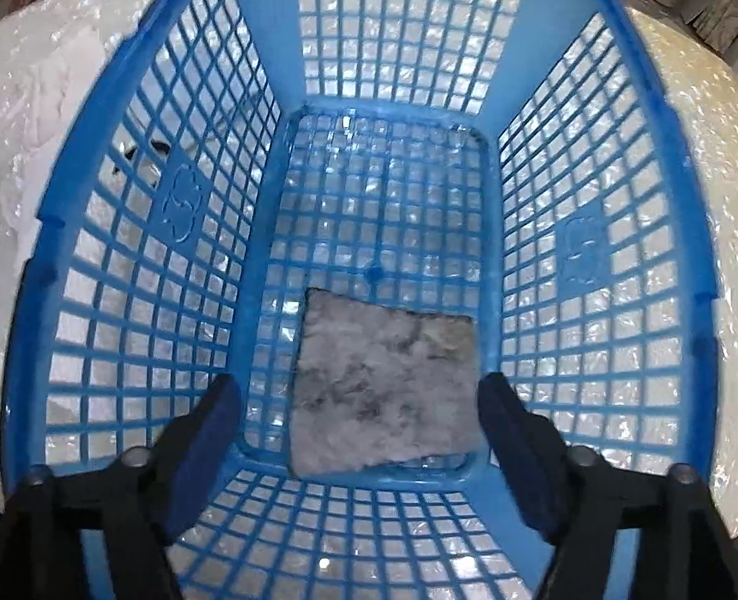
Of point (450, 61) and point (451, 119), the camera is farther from point (451, 119).
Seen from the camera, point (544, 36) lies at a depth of 14.3 cm.
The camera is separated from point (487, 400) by 10.5 cm.
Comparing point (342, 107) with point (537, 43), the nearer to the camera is point (537, 43).
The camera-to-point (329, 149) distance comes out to 22.4 cm.
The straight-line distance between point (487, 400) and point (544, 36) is 17.1 cm.
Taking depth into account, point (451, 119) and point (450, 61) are 4.6 cm apart.
